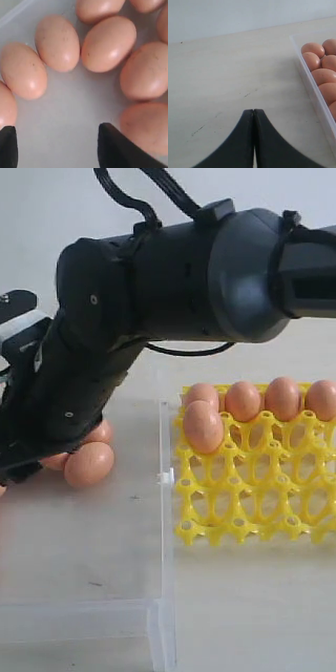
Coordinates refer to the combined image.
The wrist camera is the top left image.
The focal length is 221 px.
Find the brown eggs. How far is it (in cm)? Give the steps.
Pixel: (108, 43)
Edges: (85, 66), (130, 21)
Span in pixels = √((130 − 85)² + (66 − 21)²) = 64 px
Real span ≈ 5.6 cm
Depth = focal length × real span ÷ span in pixels = 221 × 5.6 ÷ 64 = 19.3 cm
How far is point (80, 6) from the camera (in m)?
0.209
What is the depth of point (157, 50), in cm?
18.5
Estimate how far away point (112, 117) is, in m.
0.228
